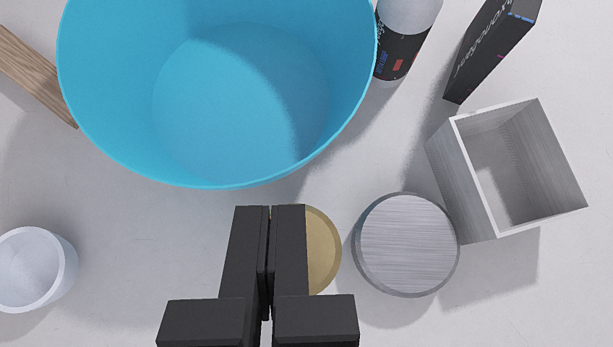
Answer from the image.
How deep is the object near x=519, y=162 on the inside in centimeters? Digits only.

6.5

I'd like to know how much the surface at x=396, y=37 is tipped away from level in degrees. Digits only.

90

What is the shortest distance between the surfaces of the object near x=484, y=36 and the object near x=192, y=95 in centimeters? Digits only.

8.4

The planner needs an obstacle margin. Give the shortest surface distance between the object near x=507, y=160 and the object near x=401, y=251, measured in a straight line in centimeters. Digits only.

1.1

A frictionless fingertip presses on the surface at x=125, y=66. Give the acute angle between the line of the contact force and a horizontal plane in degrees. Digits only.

15

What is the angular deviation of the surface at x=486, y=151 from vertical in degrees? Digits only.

90

